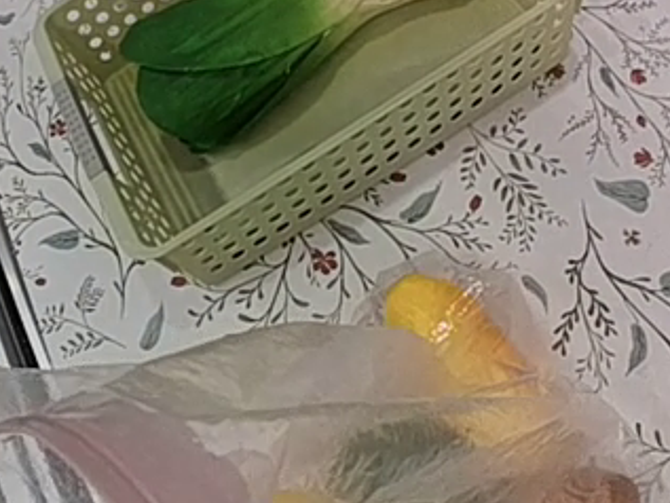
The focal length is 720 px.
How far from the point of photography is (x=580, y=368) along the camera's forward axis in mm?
368

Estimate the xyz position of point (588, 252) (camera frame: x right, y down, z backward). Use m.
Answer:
(0.142, 0.001, -0.388)

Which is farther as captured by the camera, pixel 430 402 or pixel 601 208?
pixel 601 208

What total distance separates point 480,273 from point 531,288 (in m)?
0.030

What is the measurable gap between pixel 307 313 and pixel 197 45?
17.0cm

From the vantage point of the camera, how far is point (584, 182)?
0.401 m

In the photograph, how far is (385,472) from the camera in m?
0.252

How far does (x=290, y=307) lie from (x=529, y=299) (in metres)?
0.135

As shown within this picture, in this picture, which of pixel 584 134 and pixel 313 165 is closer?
pixel 313 165

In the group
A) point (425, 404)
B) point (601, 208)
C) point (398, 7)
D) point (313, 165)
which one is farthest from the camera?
point (398, 7)

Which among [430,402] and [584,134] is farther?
[584,134]

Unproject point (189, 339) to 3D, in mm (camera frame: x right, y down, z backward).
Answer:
(-86, 52, -419)

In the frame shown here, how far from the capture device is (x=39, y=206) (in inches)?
18.84

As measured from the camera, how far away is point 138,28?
43.3 centimetres

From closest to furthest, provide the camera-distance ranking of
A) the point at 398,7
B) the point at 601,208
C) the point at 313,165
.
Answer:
the point at 313,165 < the point at 601,208 < the point at 398,7

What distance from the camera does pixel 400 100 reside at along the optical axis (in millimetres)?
350

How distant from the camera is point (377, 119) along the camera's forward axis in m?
0.350

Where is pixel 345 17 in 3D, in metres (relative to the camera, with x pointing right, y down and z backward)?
(0.009, -0.142, -0.426)

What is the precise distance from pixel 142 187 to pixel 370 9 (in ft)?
0.591

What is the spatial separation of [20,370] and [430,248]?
269 mm

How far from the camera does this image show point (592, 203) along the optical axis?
1.298 ft

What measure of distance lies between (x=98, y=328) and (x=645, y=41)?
394mm

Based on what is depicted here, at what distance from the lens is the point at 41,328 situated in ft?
1.456
